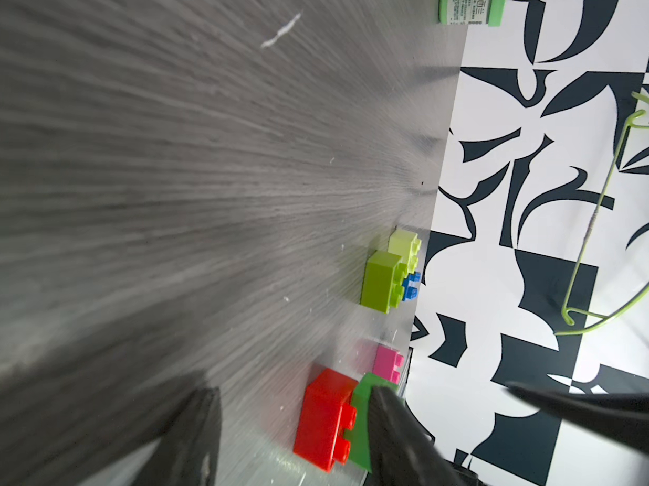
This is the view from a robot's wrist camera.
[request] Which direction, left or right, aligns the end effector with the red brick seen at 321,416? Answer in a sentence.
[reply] To center on the red brick seen at 321,416, the arm must translate right.
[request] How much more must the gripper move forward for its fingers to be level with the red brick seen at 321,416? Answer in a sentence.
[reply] The fingertips would draw level with the red brick seen at 321,416 after a forward move of 46 mm.
